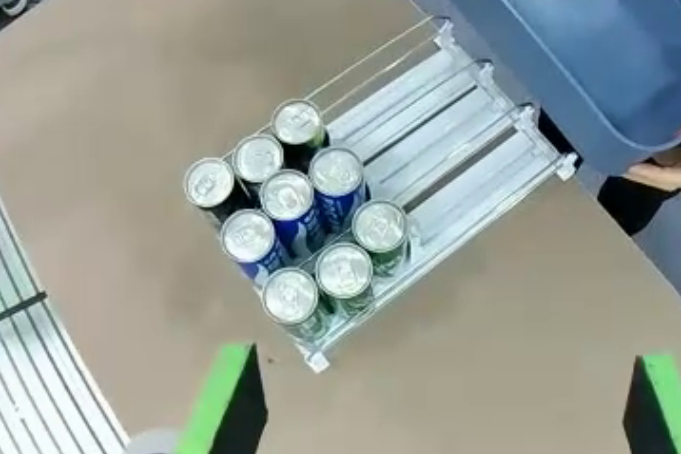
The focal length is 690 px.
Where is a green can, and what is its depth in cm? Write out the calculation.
Pixel: (379, 223)
Edges: (354, 237), (409, 237)
Apparent span = 409 - 354 = 55 px
True span ≈ 5.1 cm
Distance = focal length * true span / apparent span = 690 * 5.1 / 55 = 64.0 cm
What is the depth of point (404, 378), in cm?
71.3
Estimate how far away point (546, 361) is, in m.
0.72
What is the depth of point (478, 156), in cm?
80.8
